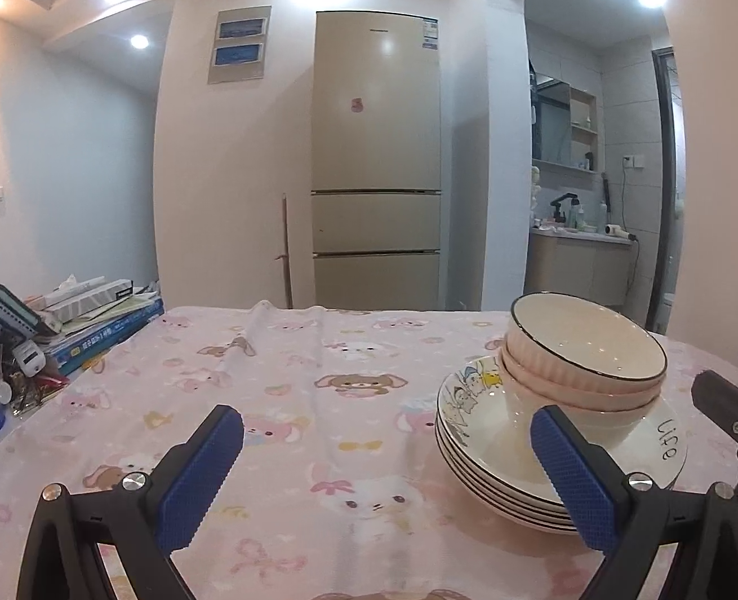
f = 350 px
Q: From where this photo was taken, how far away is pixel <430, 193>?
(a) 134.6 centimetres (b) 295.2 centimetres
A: (a)
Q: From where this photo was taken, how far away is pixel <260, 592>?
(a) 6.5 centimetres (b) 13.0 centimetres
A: (b)
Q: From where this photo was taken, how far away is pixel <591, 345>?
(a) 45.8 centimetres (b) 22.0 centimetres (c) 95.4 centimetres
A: (b)
